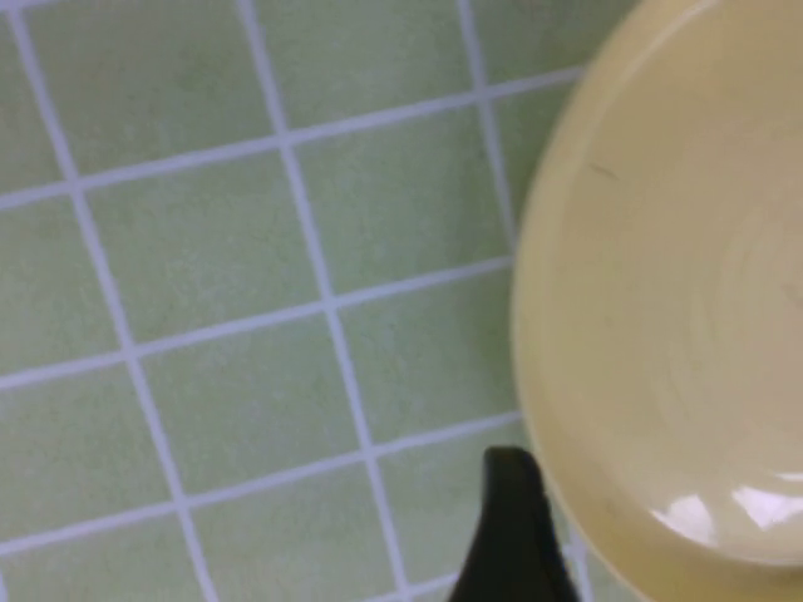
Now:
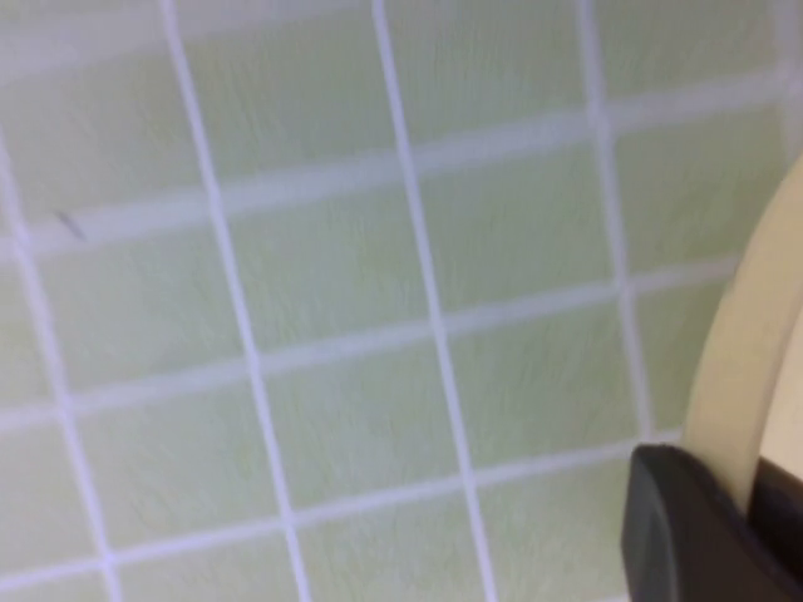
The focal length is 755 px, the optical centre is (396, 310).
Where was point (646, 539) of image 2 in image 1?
on the gripper
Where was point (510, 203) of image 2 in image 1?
out of view
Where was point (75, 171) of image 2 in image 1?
out of view
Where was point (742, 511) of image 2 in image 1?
on the gripper
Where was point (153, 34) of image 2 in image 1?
out of view
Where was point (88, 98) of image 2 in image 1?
out of view
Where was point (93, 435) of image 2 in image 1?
out of view
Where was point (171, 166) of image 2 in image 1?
out of view
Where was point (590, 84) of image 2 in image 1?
out of view
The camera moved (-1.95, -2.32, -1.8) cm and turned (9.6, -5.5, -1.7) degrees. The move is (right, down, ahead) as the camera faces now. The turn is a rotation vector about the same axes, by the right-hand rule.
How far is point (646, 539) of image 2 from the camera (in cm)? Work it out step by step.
In image 1: it moves with the camera, so can't triangulate
Depth: about 10.5 cm
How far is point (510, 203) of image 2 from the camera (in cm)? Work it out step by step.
In image 1: out of view, so can't triangulate
Depth: about 23.3 cm
